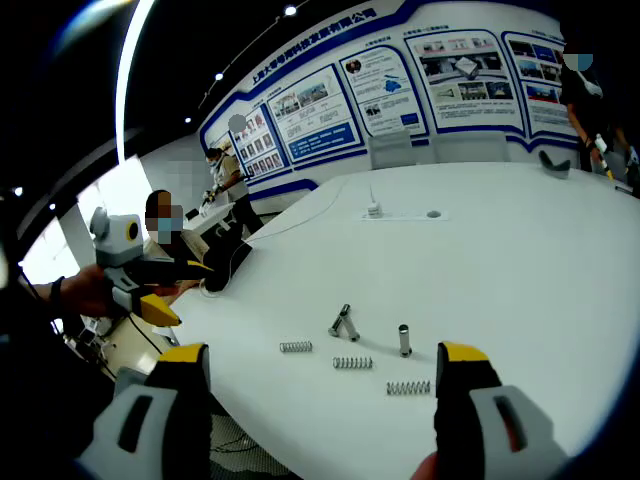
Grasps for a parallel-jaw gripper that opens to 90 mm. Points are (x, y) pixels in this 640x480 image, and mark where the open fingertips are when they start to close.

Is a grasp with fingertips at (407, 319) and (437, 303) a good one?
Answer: No

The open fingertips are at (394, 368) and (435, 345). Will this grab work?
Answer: No

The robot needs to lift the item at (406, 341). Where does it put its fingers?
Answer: [[391, 344], [418, 339]]

